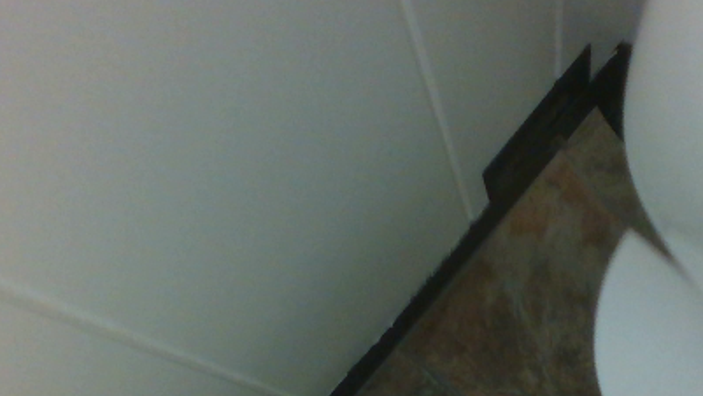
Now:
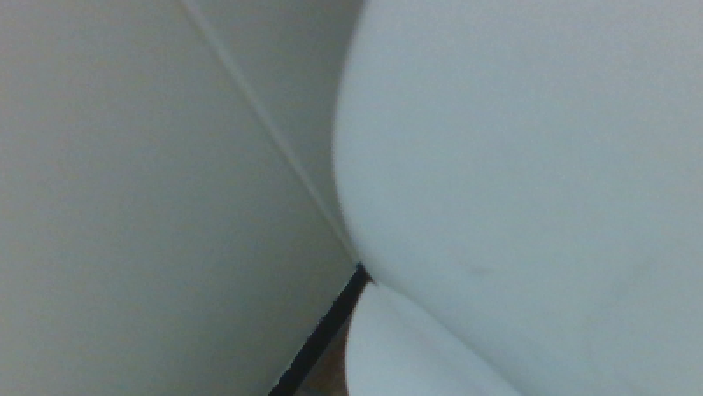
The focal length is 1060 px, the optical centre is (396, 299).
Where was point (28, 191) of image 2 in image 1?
[189, 116]
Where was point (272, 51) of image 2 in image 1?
out of view
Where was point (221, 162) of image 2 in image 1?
[374, 105]
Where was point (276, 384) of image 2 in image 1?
[376, 343]
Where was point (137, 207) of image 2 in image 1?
[287, 145]
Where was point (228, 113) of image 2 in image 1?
[391, 52]
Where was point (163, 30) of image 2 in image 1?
out of view
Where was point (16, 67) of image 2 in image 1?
out of view
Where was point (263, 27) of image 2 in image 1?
out of view
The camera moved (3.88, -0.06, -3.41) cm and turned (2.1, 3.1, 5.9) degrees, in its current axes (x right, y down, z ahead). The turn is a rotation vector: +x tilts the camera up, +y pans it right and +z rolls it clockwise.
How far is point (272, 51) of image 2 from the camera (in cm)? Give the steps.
Match in image 1: out of view, so can't triangulate
Depth ≈ 47.0 cm
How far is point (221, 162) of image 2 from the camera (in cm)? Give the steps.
Match in image 1: (374, 105)
Lens distortion: small
With the camera's turn undone = (374, 105) rotated by (-2.1, -3.1, -5.9) degrees = (299, 151)
Parallax in x = 299 - 221 = 78 px
Pixels from centre = 299 - 396 = -97 px
Depth = (focal length · move right - pixels from centre · move ahead) / parallax = (1060 · 3.88 - (-97) · (-3.41)) / 78 = (4112.8 - 330.77) / 78 = 3782.03 / 78 = 48.5 cm
